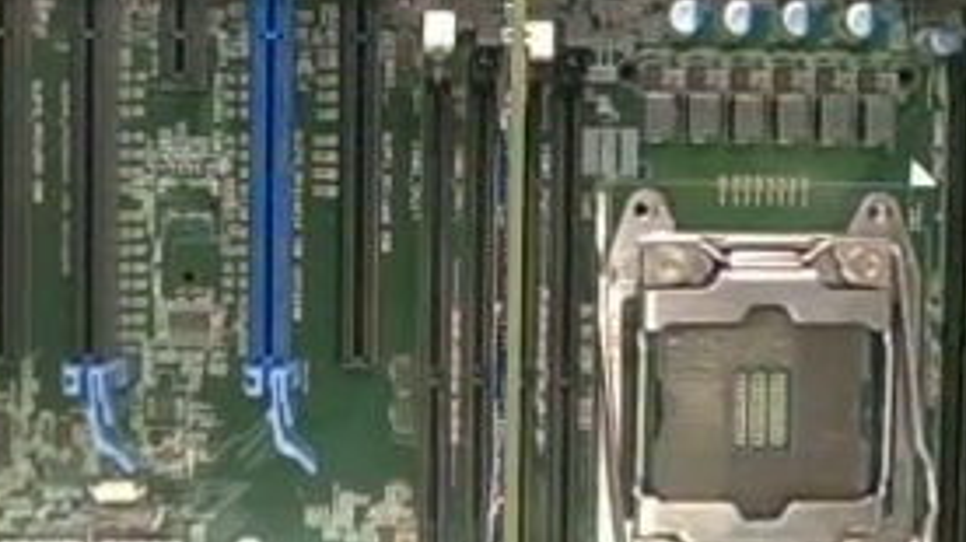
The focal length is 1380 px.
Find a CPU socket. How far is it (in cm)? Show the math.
Position in the image: (768, 459)
Edges: (603, 407), (918, 407)
Size in pixels = 918 - 603 = 315 px
Actual size ≈ 7.6 cm
Depth = focal length * actual size / size in pixels = 1380 * 7.6 / 315 = 33.3 cm
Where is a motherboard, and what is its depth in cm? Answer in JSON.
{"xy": [362, 225], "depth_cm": 32.2}
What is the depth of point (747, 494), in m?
0.33
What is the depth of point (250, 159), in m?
0.32
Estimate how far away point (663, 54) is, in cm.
32.4
